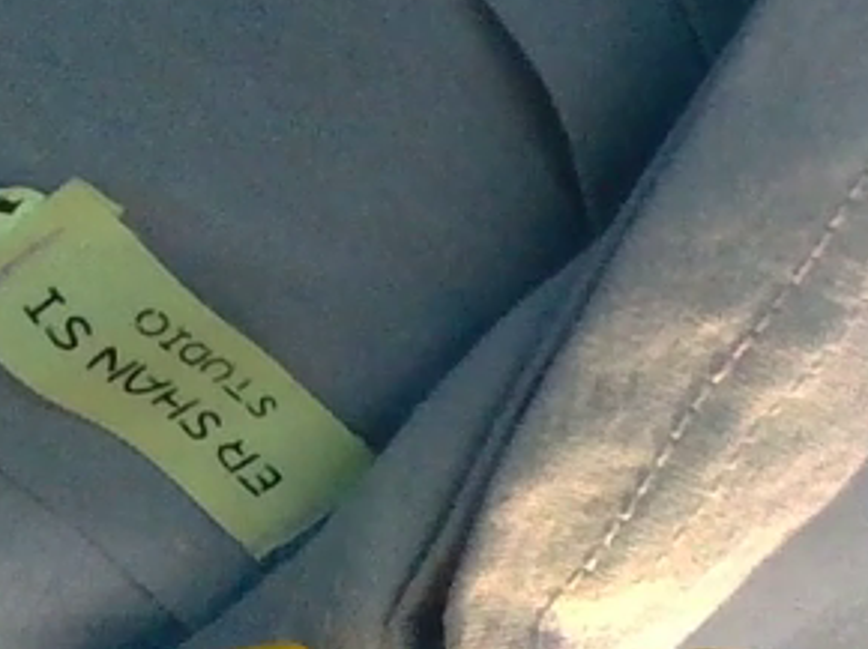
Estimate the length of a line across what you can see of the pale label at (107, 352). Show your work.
Actual size: about 1.6 cm
Opposite edges: (58, 404), (178, 278)
Size in pixels = sqrt((178 - 58)^2 + (404 - 278)^2) = 174 px
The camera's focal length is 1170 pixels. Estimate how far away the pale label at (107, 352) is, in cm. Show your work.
Depth = focal length * actual size / size in pixels = 1170 * 1.6 / 174 = 10.8 cm
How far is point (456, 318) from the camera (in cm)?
11.3
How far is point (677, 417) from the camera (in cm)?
9.7
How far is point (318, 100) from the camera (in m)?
0.103
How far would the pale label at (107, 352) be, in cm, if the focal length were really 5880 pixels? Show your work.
Depth = focal length * actual size / size in pixels = 5880 * 1.6 / 174 = 54.1 cm
